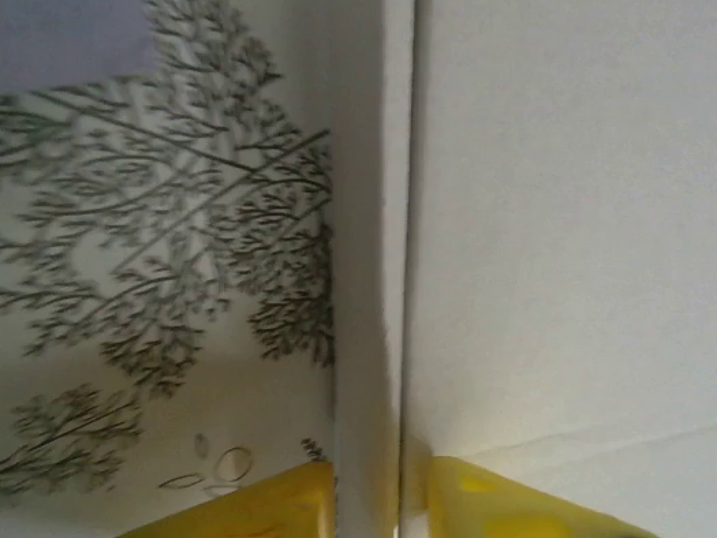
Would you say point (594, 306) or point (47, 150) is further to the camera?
point (594, 306)

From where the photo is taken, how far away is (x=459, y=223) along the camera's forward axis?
0.308 feet

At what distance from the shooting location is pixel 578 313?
0.373ft

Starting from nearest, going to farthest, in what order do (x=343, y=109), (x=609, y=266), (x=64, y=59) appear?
(x=64, y=59) → (x=343, y=109) → (x=609, y=266)

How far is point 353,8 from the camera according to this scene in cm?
8.5

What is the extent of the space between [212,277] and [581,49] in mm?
78

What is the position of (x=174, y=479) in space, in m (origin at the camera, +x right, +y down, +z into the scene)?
(-0.032, 0.036, 0.090)

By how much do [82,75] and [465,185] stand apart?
6.0cm

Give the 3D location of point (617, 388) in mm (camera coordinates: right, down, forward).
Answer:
(65, 30, 129)

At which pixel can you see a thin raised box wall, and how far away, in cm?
(373, 306), 9.0 cm

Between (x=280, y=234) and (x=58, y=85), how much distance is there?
39mm

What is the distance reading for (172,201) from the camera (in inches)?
3.15

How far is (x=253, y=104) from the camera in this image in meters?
0.085

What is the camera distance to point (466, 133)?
9.1 centimetres

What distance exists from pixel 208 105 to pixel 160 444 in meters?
0.054

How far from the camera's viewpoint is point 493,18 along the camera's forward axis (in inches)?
3.50

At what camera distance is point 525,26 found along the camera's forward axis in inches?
3.64

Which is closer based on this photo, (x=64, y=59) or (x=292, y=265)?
(x=64, y=59)
